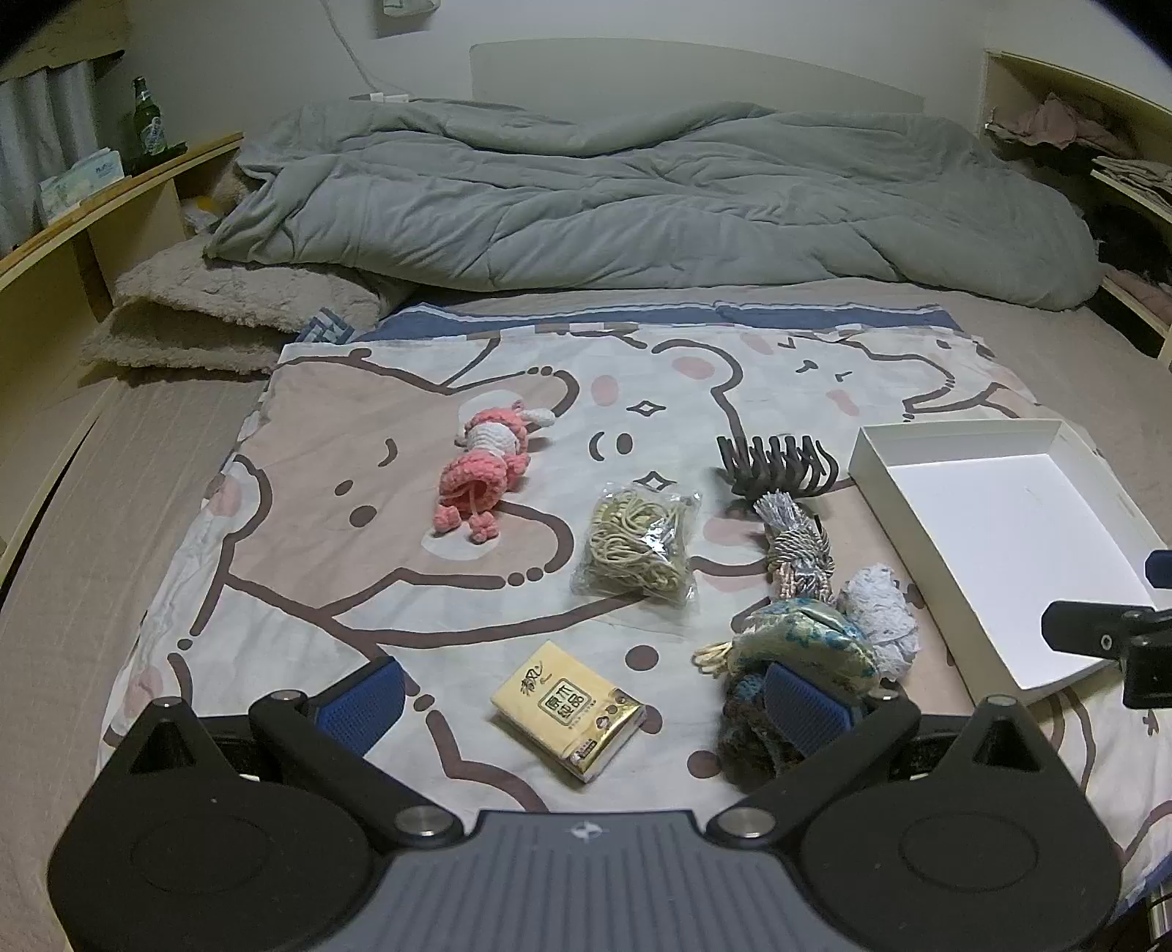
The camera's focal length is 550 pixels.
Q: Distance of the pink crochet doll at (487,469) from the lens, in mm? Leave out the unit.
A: 409
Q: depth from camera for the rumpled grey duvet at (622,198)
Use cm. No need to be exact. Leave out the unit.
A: 76
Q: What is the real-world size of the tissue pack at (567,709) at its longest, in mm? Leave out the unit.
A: 77
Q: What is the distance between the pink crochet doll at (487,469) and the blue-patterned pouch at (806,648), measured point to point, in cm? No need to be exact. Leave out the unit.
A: 26
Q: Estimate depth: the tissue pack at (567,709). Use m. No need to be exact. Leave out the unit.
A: 0.30
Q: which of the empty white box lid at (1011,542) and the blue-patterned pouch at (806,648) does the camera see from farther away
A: empty white box lid
